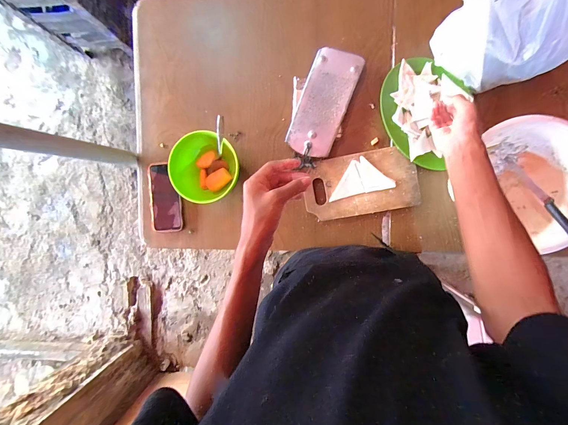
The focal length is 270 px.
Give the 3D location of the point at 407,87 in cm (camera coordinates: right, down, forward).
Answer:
(26.2, -26.6, 58.3)

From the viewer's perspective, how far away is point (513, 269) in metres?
0.314

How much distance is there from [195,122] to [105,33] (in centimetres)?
98.4

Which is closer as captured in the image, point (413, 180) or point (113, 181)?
point (413, 180)

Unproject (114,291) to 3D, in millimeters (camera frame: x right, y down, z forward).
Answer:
(-900, 420, 1447)

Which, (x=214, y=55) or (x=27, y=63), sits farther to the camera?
(x=27, y=63)

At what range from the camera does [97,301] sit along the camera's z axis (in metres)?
1.493

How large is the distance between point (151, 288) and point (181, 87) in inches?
46.26

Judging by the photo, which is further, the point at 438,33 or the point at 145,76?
the point at 145,76

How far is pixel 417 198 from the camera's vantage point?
0.595m

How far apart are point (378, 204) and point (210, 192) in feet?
1.291

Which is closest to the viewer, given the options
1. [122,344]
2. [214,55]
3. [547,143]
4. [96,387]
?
[547,143]

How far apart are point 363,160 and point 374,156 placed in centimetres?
2.6

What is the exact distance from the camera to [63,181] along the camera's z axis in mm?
1493

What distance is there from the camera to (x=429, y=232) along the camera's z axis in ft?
2.001

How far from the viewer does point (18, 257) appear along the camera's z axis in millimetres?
1513

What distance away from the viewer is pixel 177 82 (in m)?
0.665

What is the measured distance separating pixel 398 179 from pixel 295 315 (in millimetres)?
414

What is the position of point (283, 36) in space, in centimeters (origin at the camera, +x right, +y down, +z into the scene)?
(0.0, -40.6, 63.3)

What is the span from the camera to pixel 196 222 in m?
0.671

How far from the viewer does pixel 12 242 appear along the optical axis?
4.973ft

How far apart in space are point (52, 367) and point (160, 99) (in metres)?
1.616

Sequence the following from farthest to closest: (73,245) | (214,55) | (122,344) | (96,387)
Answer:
(73,245) > (122,344) > (96,387) > (214,55)
